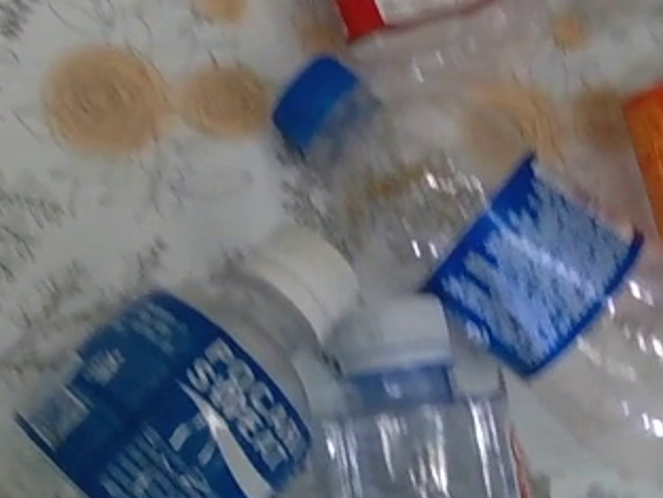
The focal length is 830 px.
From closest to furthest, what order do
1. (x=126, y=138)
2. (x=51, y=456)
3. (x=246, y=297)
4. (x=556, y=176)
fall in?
(x=51, y=456)
(x=246, y=297)
(x=556, y=176)
(x=126, y=138)

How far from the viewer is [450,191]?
29.2cm

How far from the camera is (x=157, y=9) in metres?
0.28

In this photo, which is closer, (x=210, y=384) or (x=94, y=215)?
(x=210, y=384)

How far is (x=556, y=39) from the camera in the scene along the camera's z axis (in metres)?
0.33

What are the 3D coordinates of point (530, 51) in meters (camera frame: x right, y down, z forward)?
(0.076, -0.076, 0.320)

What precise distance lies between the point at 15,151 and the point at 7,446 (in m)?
0.09

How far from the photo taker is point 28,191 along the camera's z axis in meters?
0.25

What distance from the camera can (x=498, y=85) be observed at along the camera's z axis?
31.1cm

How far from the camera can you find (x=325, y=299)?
0.23 meters

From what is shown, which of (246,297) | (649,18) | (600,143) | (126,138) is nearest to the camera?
(246,297)

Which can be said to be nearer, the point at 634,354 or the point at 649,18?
the point at 634,354

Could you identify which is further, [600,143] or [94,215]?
[600,143]

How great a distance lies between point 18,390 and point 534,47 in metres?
0.22

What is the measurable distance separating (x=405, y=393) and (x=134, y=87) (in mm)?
132

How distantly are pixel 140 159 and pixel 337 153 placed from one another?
0.07 m

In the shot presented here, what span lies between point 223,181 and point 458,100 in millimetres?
95

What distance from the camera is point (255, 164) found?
10.84 inches

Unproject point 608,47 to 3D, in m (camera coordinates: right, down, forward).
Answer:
(0.110, -0.080, 0.331)

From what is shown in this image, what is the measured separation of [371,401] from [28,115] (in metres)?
0.14

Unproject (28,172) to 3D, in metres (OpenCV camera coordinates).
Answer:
(-0.096, -0.024, 0.252)

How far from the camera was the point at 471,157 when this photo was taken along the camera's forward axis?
0.30 m

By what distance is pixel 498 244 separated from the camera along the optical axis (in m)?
0.23
